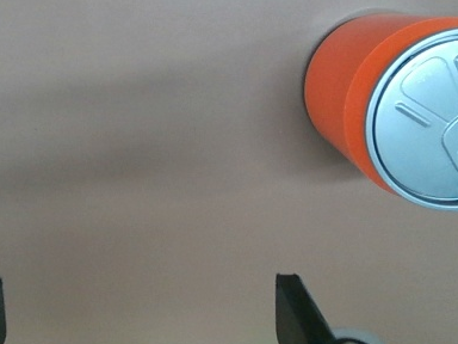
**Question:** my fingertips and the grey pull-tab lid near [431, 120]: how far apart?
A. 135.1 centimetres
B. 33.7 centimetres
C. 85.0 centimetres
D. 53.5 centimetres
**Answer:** B

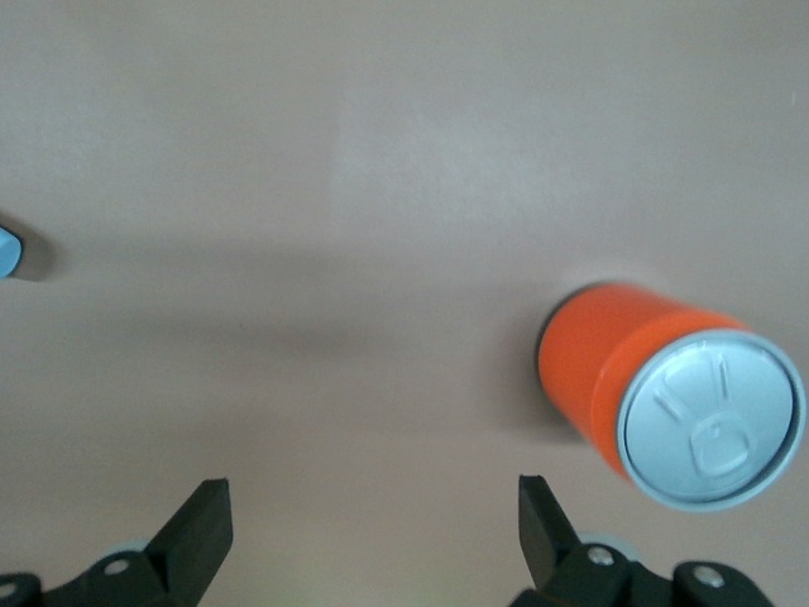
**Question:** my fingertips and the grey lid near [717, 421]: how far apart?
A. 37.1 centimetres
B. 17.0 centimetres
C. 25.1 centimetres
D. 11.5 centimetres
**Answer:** A

